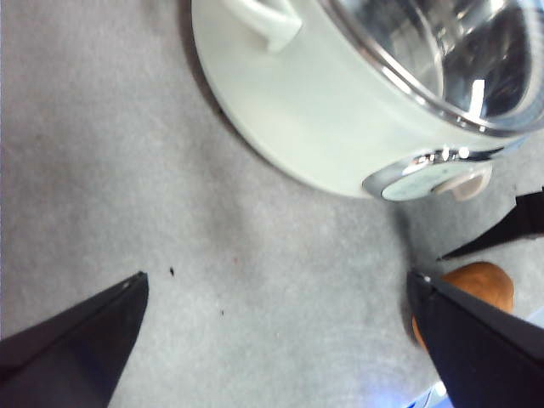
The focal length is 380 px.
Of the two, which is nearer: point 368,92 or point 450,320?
point 450,320

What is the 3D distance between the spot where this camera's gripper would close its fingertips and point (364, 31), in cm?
11.8

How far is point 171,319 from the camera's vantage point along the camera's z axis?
0.789 feet

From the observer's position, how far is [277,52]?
0.199m

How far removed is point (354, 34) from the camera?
0.563 feet

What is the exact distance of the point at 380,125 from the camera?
0.662ft

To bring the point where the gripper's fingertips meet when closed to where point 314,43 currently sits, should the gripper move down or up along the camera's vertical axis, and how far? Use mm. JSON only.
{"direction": "up", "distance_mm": 103}

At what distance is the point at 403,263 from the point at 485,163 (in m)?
0.125

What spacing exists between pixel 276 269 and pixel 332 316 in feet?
0.189

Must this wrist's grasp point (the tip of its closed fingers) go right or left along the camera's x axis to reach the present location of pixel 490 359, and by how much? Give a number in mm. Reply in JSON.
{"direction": "right", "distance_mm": 50}

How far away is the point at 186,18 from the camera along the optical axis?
0.302 metres

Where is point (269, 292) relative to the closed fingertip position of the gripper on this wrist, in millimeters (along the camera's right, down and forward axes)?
(-6, 36, 142)

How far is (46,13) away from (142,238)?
16.2 centimetres

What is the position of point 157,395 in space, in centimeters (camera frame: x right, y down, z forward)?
(-7.0, 11.2, 22.6)

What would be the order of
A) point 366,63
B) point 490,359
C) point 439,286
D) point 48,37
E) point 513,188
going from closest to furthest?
point 490,359, point 439,286, point 366,63, point 48,37, point 513,188

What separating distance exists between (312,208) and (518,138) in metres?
0.146

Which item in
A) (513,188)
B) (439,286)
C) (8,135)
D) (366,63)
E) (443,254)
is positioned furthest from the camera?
(513,188)

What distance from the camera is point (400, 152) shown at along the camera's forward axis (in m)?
0.217

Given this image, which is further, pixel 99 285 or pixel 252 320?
pixel 252 320

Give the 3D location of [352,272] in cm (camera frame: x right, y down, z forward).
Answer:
(5.9, 5.5, 31.1)

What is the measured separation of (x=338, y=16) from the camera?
0.171m

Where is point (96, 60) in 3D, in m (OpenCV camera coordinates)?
(-0.122, -0.097, 0.261)

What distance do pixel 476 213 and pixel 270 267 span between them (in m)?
0.243

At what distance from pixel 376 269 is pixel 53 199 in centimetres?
24.0

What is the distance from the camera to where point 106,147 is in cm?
24.9

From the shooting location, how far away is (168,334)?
23.8cm
